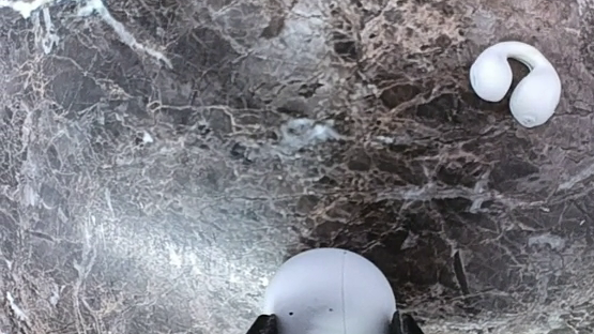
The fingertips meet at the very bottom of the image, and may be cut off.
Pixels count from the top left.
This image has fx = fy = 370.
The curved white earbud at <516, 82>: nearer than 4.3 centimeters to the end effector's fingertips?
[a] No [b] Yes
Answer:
a
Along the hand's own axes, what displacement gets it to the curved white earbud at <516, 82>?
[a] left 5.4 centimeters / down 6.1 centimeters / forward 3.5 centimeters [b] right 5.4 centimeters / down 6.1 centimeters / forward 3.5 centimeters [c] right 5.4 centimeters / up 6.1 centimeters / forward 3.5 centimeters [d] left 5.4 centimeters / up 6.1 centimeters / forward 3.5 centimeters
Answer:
c
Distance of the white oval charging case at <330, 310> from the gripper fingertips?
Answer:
1.3 centimeters.
